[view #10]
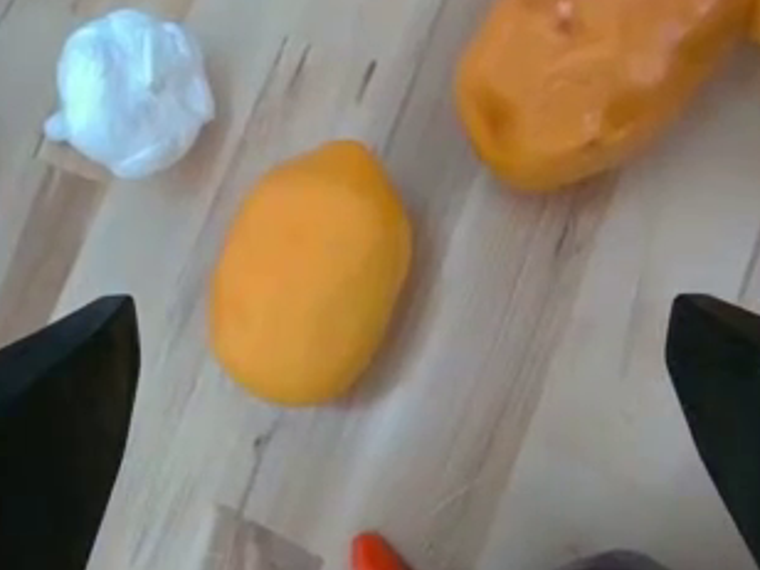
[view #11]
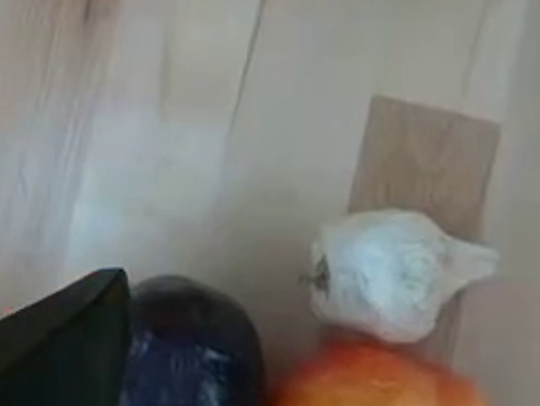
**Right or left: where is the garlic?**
right

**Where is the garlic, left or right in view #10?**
left

